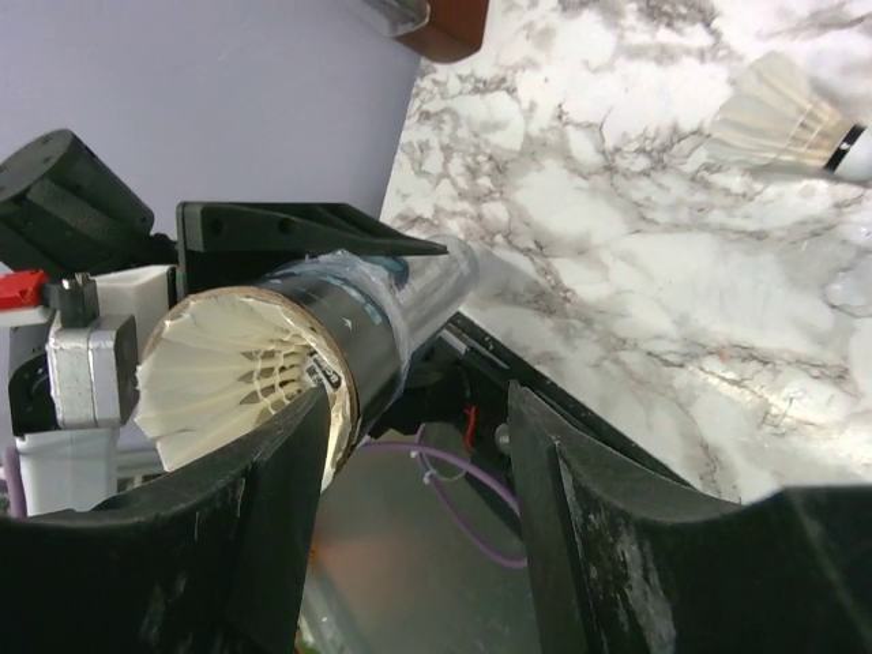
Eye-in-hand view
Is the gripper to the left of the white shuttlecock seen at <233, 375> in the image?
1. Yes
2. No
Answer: 2
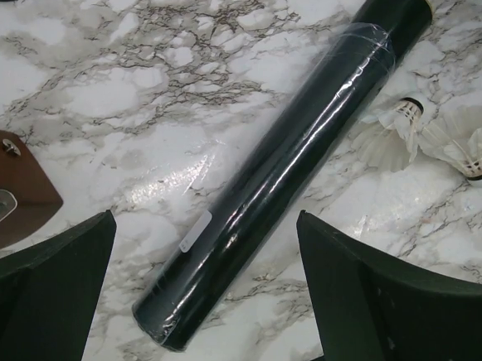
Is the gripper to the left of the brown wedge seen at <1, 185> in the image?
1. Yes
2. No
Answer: 2
